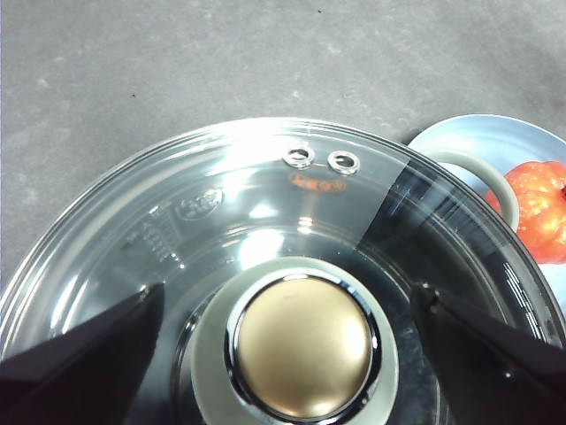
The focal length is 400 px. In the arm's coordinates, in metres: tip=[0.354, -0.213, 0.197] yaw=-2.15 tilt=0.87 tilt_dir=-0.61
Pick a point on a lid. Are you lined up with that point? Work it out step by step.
Lid: pixel (201, 214)
Where the gripper would land if it went straight down: (289, 294)
Gap right in the picture ≈ -0.046 m
Gap up in the picture ≈ 0.065 m
Picture right, in the arm's axes = (cos(yaw), sin(yaw)) = (cos(-2.15), sin(-2.15)) = (-0.547, -0.837)
Picture up, in the arm's axes = (-sin(yaw), cos(yaw)) = (0.837, -0.547)
Move = gap right × picture right + gap up × picture up = -0.046 × (-0.547, -0.837) + 0.065 × (0.837, -0.547) = (0.080, 0.003) m
New position = tip + move = (0.354, -0.213) + (0.080, 0.003) = (0.434, -0.210) m
Distance to move = √(0.080² + 0.003²) = 0.080 m
Lined up (within 0.02 m)? 0.080 ≥ 0.02, so no
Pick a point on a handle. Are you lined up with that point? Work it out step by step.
Handle: pixel (470, 163)
Where the gripper would land if it went straight down: (289, 294)
Gap right in the picture ≈ 0.109 m
Gap up in the picture ≈ 0.100 m
Picture right, in the arm's axes = (cos(yaw), sin(yaw)) = (cos(-2.15), sin(-2.15)) = (-0.547, -0.837)
Picture up, in the arm's axes = (-sin(yaw), cos(yaw)) = (0.837, -0.547)
Move = gap right × picture right + gap up × picture up = 0.109 × (-0.547, -0.837) + 0.100 × (0.837, -0.547) = (0.024, -0.146) m
New position = tip + move = (0.354, -0.213) + (0.024, -0.146) = (0.378, -0.359) m
Distance to move = √(0.024² + (-0.146)²) = 0.148 m
Lined up (within 0.02 m)? 0.148 ≥ 0.02, so no
